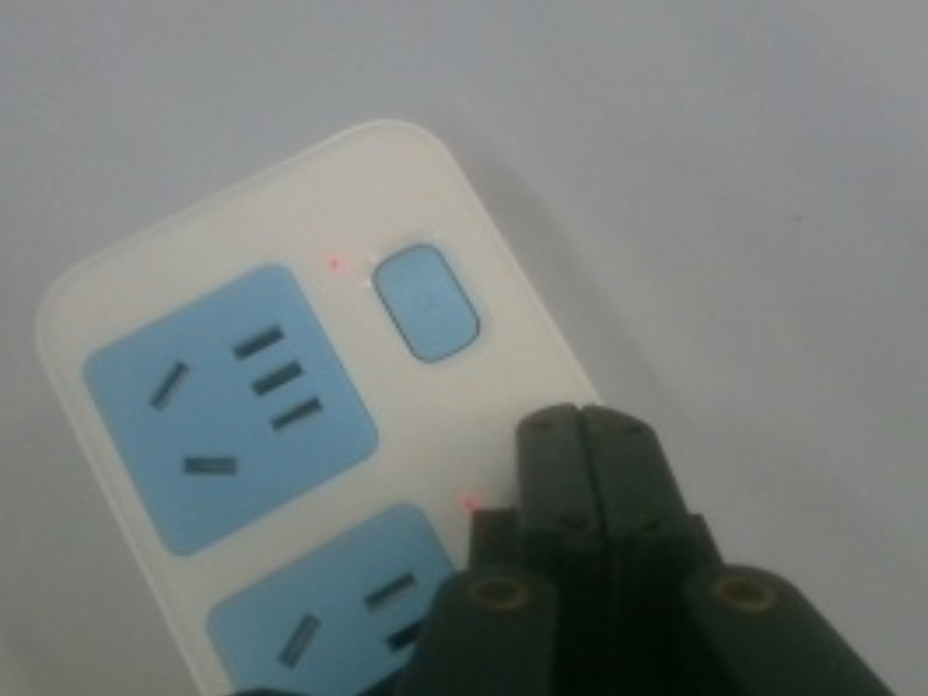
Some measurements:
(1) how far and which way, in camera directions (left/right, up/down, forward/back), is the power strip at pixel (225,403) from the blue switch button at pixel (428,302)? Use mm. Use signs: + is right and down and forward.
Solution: -30, 16, -4
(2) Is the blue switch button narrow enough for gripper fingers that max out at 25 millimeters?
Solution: yep
